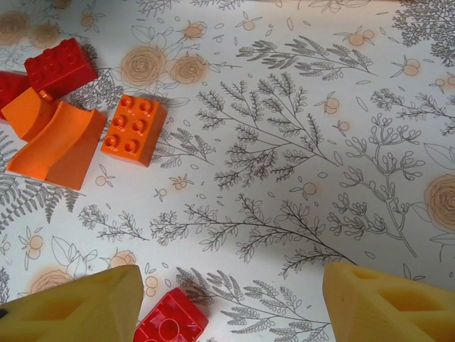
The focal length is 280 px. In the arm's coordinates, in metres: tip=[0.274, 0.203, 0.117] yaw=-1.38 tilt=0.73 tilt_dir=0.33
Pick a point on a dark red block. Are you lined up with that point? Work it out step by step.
Dark red block: at (60, 65)
Where the gripper would land if lowered straight down: (249, 263)
Error right in the picture: about -0.146 m
Error up in the picture: about 0.155 m
Picture right, in the arm's axes = (cos(yaw), sin(yaw)) = (cos(-1.38), sin(-1.38)) = (0.190, -0.982)
Picture up, in the arm's axes = (-sin(yaw), cos(yaw)) = (0.982, 0.190)
Move = error right * picture right + error up * picture up = -0.146 * (0.190, -0.982) + 0.155 * (0.982, 0.190) = (0.124, 0.173) m
Goal = tip + move = (0.274, 0.203) + (0.124, 0.173) = (0.398, 0.376) m
Distance to move = sqrt(0.124^2 + 0.173^2) = 0.213 m
Lined up (within 0.02 m)? 0.213 >= 0.02, so no
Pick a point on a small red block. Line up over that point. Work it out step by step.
Small red block: at (170, 322)
Where the gripper would land if lowered straight down: (249, 263)
Error right in the picture: about -0.048 m
Error up in the picture: about -0.033 m
Picture right, in the arm's axes = (cos(yaw), sin(yaw)) = (cos(-1.38), sin(-1.38)) = (0.190, -0.982)
Picture up, in the arm's axes = (-sin(yaw), cos(yaw)) = (0.982, 0.190)
Move = error right * picture right + error up * picture up = -0.048 * (0.190, -0.982) + (-0.033) * (0.982, 0.190) = (-0.042, 0.041) m
Goal = tip + move = (0.274, 0.203) + (-0.042, 0.041) = (0.232, 0.244) m
Distance to move = sqrt((-0.042)^2 + 0.041^2) = 0.059 m
Lined up to begin with (within 0.02 m)? 0.059 >= 0.02, so no
